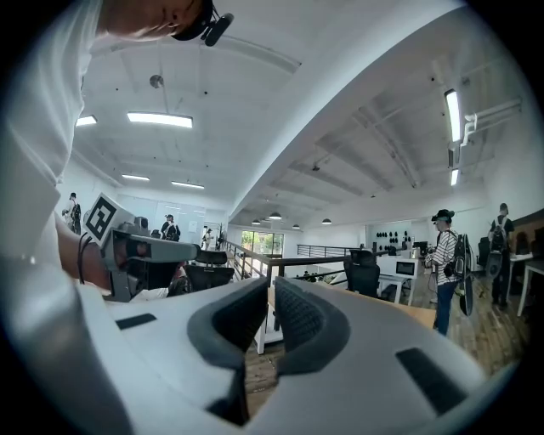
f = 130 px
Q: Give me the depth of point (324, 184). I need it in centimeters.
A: 519.0
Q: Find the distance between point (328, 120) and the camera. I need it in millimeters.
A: 836
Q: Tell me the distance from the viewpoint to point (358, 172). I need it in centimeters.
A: 396.3
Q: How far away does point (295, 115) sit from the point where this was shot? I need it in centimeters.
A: 117.5
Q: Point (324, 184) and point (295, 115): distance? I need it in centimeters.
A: 449.0
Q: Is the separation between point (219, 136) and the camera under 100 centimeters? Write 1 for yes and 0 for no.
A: 0
